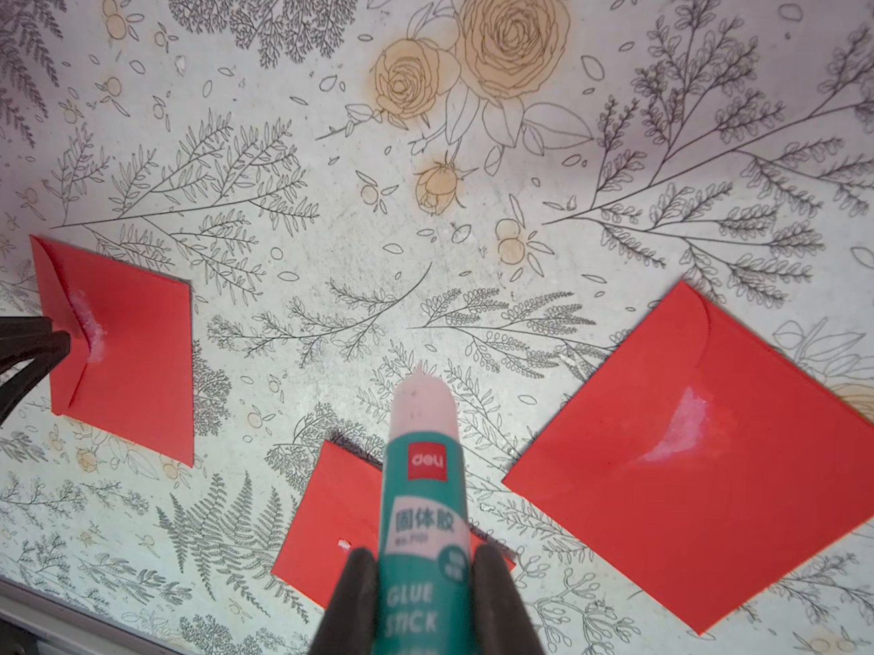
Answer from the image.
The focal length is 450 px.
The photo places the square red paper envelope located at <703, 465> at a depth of 18.4 centimeters.
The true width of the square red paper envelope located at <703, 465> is 11.1 centimeters.
